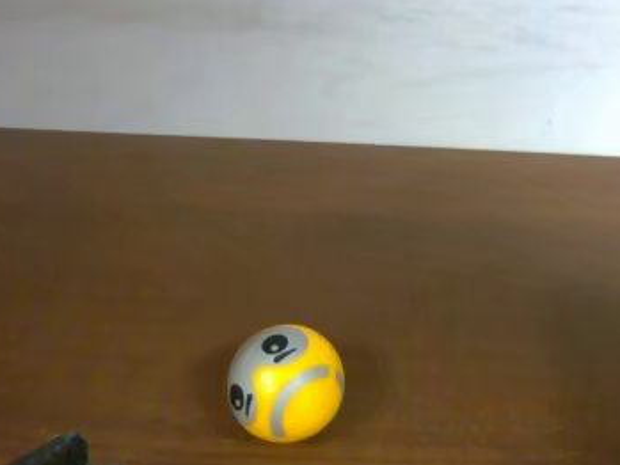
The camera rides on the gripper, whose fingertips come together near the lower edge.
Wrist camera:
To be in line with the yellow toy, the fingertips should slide 43 mm to the left.
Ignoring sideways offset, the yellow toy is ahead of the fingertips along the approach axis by 151 mm.
